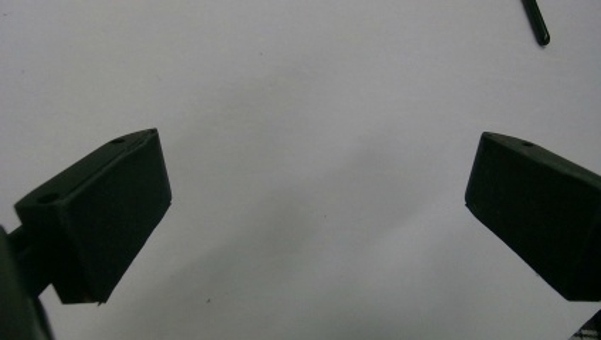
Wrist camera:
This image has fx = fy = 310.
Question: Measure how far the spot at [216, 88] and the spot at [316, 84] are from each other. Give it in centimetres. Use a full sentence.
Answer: The vector from the spot at [216, 88] to the spot at [316, 84] has a length of 5.8 centimetres.

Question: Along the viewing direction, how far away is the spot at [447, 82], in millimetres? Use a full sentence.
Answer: The camera is separated from the spot at [447, 82] by 184 millimetres.

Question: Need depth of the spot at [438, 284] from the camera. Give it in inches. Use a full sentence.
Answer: Relative to the camera, the spot at [438, 284] sits at a depth of 5.5 inches.

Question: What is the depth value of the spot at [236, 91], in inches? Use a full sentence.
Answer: From the lens, the spot at [236, 91] is about 7.0 inches away.

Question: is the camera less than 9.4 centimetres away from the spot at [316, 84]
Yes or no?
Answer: no

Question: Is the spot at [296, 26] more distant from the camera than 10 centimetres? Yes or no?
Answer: yes

